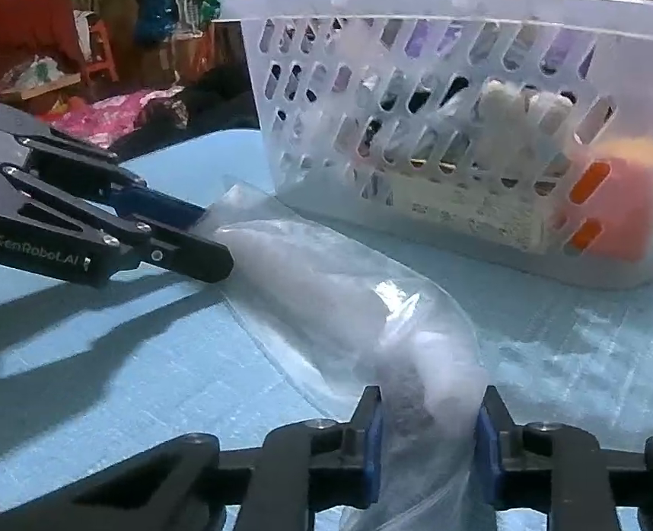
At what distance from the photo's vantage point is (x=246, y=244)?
0.256 metres

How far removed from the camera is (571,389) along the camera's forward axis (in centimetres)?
18.1

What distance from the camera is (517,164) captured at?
242 mm

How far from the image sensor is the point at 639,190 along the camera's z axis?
0.213m

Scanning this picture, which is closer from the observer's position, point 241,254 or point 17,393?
point 17,393

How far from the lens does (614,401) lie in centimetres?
17.1

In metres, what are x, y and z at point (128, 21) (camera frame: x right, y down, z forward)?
(-1.322, -1.522, 3.242)

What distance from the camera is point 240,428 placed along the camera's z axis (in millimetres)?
181

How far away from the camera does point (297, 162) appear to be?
34.0cm

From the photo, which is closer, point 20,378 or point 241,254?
point 20,378

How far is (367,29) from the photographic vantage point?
251 millimetres

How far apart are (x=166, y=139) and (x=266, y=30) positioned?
1128 mm

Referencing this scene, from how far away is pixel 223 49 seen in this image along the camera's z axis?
3028mm

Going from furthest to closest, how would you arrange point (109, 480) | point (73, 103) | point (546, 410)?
point (73, 103), point (546, 410), point (109, 480)

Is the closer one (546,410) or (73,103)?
(546,410)

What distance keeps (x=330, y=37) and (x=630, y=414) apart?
0.218 meters

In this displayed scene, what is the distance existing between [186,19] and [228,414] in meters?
3.289

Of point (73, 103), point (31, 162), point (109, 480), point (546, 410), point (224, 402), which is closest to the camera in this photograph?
point (109, 480)

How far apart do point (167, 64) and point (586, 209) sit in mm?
3287

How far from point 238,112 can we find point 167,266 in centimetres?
121.0

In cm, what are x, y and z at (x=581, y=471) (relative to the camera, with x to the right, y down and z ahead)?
(3.8, 3.2, 7.7)

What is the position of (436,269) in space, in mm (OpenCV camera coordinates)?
(53, 2, 269)

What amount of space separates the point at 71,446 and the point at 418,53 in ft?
0.706
